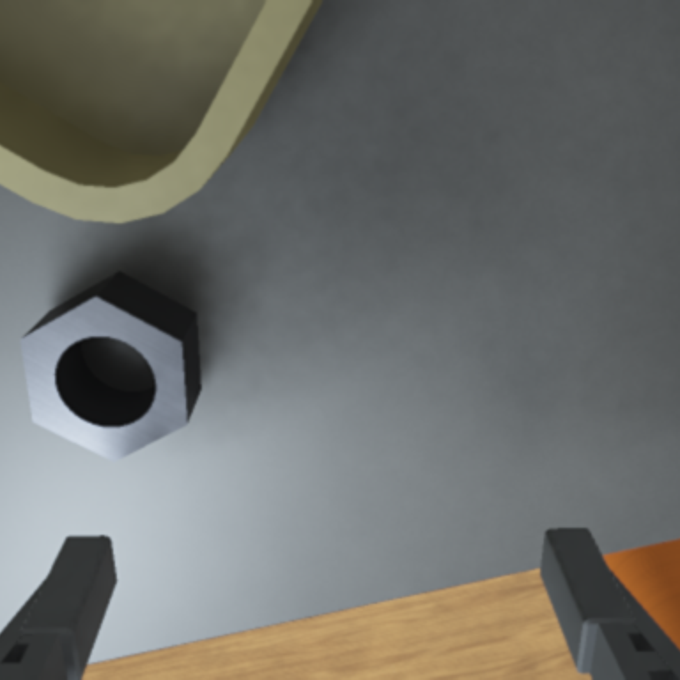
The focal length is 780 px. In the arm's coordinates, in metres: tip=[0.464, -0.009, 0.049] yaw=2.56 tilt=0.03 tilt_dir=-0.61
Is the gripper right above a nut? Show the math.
Nut: pixel (98, 402)
Where the gripper would land: (333, 475)
Error right in the image: about -0.040 m
Error up in the image: about 0.019 m
Image right, in the arm's axes = (cos(yaw), sin(yaw)) = (cos(2.56), sin(2.56)) = (-0.836, 0.549)
Image up, in the arm's axes = (-sin(yaw), cos(yaw)) = (-0.549, -0.836)
Move = error right * image right + error up * image up = -0.040 * (-0.836, 0.549) + 0.019 * (-0.549, -0.836) = (0.023, -0.038) m
Target = tip + move = (0.464, -0.009) + (0.023, -0.038) = (0.487, -0.047) m
Length of the move = sqrt(0.023^2 + (-0.038)^2) = 0.044 m
Lined up (within 0.02 m)? 0.044 >= 0.02, so no
